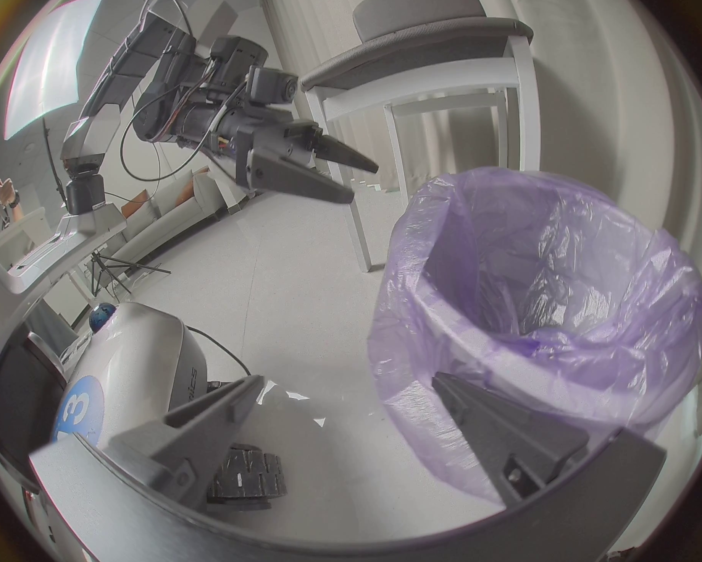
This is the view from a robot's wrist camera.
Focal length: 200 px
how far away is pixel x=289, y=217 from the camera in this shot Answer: About 113.1 cm
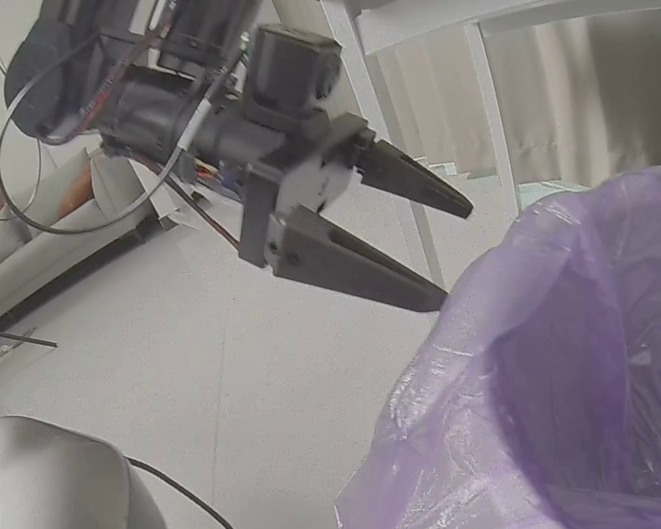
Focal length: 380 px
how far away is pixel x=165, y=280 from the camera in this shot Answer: About 132.3 cm
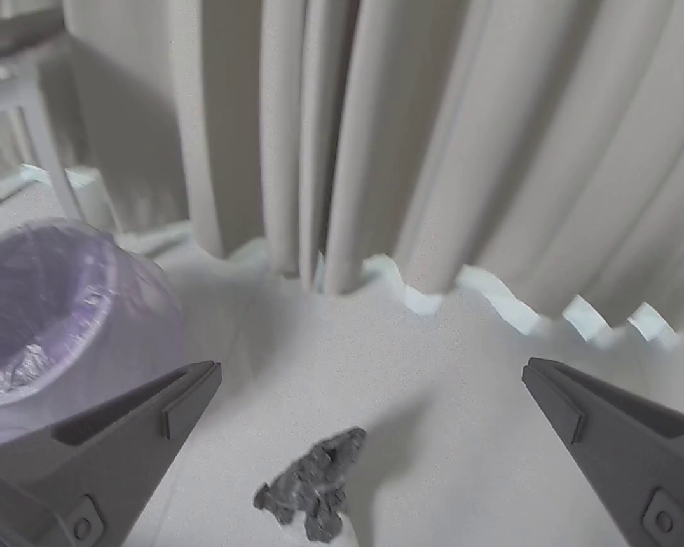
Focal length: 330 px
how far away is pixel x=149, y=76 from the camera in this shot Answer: About 41.3 cm
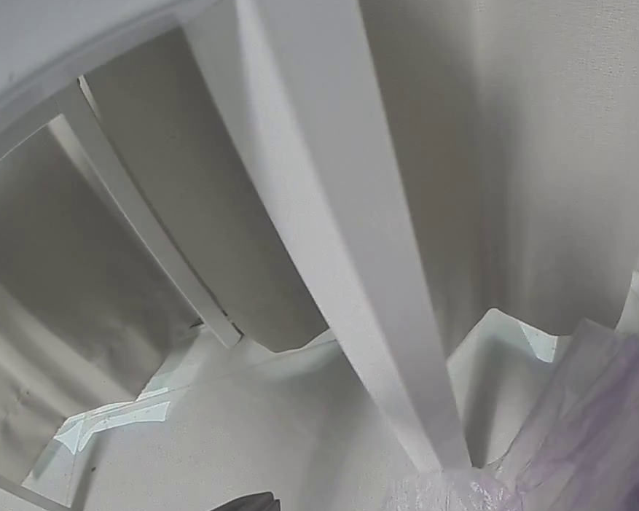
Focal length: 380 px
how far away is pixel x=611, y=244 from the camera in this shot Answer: About 24.5 cm
